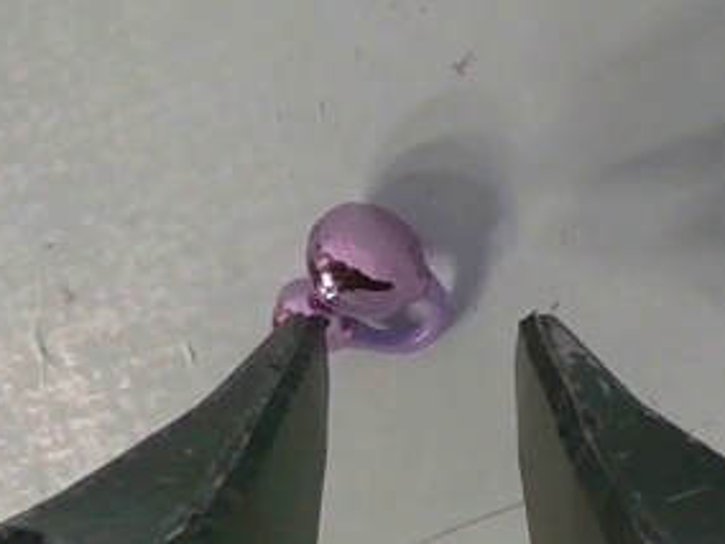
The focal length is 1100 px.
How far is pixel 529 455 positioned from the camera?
13.7cm

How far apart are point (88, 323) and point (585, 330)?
0.093m

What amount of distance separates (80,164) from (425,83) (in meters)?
0.067

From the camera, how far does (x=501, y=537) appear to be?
0.616 ft

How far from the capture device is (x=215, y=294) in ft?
0.630

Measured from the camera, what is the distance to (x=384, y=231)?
168mm

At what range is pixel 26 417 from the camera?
223 millimetres

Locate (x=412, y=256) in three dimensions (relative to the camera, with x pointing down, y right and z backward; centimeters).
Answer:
(-0.2, 0.8, -16.8)

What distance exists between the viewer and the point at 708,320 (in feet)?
0.518

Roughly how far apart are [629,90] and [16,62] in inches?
4.12

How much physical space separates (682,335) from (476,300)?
3.2 centimetres

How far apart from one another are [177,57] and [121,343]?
0.057 meters

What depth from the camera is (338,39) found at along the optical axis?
16.4 centimetres

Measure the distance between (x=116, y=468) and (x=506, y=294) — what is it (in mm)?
87

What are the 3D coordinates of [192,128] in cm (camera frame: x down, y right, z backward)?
(-2.4, -2.8, -18.1)

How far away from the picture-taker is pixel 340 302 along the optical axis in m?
0.171

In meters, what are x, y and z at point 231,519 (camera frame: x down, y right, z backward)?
(0.018, -0.009, -0.081)

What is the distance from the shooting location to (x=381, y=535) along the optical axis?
0.198 meters
